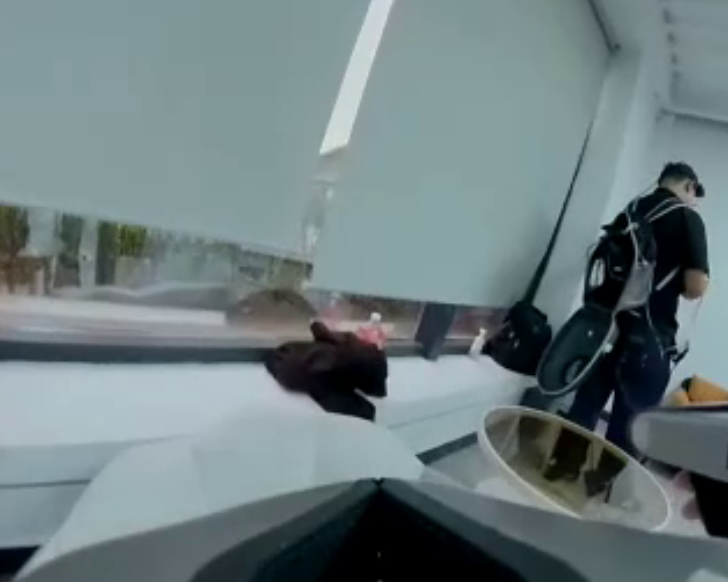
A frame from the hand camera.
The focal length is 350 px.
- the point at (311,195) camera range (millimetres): 882
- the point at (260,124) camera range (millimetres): 736
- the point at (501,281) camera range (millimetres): 1769
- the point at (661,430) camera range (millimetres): 127
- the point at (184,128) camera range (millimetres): 641
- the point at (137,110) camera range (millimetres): 573
